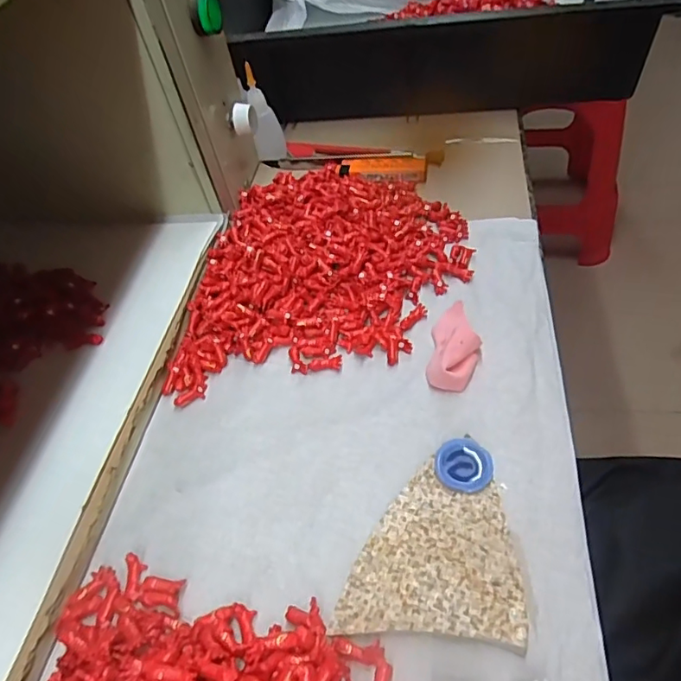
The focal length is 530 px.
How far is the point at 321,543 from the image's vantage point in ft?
0.900

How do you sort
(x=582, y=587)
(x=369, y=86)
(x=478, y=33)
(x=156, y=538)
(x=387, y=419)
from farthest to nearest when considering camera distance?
1. (x=369, y=86)
2. (x=478, y=33)
3. (x=387, y=419)
4. (x=156, y=538)
5. (x=582, y=587)

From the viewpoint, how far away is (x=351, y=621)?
244 mm

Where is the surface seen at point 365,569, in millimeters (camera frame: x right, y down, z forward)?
(12, 111, 258)

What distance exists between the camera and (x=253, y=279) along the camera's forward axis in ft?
1.244

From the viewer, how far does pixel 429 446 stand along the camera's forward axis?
0.986 ft

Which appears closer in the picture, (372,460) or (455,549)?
(455,549)

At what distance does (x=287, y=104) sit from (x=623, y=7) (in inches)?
11.95

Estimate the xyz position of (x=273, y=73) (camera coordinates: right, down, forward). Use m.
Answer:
(-0.064, -0.257, 0.510)

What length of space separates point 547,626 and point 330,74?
477 millimetres

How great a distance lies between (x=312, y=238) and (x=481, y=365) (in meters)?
0.161

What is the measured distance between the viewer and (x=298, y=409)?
1.081ft

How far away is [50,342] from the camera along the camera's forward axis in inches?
14.08

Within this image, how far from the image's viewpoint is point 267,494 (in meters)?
0.293

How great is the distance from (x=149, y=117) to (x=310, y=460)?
0.268 meters

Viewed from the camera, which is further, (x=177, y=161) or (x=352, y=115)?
(x=352, y=115)

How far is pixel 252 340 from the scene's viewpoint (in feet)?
1.177

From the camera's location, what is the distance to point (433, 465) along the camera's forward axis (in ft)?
0.942

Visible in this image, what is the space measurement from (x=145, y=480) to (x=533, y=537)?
214mm

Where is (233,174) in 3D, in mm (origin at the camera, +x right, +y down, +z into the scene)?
(-94, -146, 466)

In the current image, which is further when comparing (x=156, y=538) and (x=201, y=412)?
(x=201, y=412)

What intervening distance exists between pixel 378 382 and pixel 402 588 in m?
0.124

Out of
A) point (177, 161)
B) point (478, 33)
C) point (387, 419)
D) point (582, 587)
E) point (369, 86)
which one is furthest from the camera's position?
point (369, 86)
